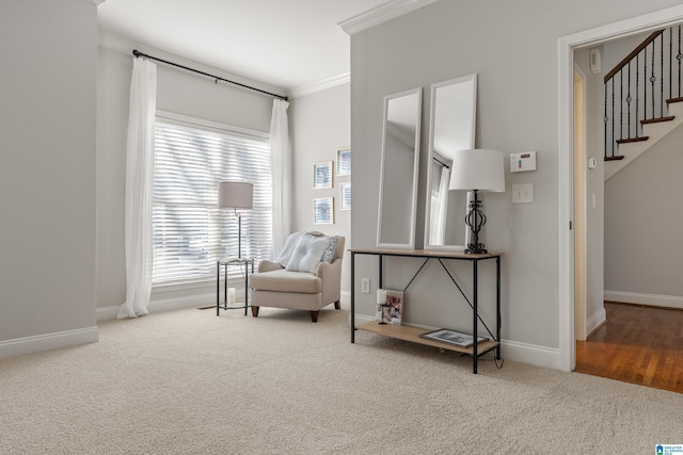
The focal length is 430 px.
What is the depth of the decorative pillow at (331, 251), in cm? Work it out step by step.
Endpoints: (334, 235), (327, 263)
True span ~ 30.3 cm
Span in the image = sqrt((334 - 327)**2 + (263 - 235)**2) = 29 px
Distance = focal length * true span / span in the image = 430 * 30.3 / 29 = 449.3 cm
